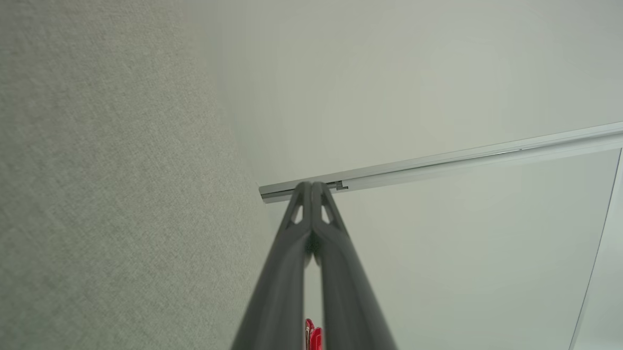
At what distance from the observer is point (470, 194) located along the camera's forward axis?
73.8cm

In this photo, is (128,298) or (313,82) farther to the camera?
(313,82)

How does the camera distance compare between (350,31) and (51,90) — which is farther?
(350,31)

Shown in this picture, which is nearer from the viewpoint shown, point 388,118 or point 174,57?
point 174,57

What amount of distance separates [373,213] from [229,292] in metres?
0.585

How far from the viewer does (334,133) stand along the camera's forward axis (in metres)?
0.698

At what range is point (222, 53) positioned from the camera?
0.634 m

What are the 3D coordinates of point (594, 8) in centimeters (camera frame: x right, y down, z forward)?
(63.2, -37.3, 52.1)

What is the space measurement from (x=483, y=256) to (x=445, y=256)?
0.120 meters

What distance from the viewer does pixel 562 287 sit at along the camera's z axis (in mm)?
854

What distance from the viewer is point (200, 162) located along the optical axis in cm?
27.9

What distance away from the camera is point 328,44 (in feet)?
1.981

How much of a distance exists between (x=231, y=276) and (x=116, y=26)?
256 millimetres

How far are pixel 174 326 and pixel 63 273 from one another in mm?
96

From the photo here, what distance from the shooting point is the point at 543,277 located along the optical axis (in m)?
0.841

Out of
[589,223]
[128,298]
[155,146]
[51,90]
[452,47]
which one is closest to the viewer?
[51,90]

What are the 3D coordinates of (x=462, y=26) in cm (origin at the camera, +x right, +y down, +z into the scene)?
(33.8, -33.4, 56.3)

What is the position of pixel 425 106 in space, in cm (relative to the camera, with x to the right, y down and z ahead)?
(28.7, -17.2, 64.6)

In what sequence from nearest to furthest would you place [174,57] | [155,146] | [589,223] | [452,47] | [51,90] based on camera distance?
[51,90]
[155,146]
[174,57]
[452,47]
[589,223]

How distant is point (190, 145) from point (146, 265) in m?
0.124

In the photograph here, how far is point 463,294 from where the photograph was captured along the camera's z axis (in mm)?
907

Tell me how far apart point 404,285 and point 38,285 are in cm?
97.2

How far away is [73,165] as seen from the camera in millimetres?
155
